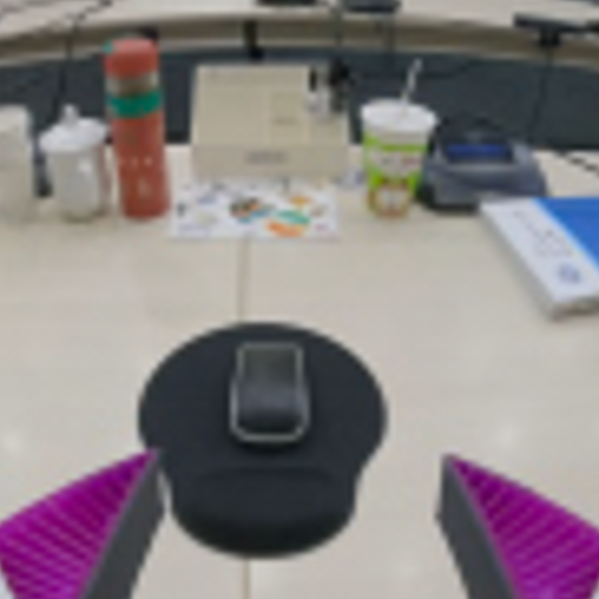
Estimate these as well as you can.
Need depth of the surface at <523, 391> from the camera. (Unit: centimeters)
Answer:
It's roughly 51.5 cm from the lens.
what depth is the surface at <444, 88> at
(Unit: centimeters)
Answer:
Around 208.6 cm.
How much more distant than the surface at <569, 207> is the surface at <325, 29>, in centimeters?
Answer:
91.8 cm farther.
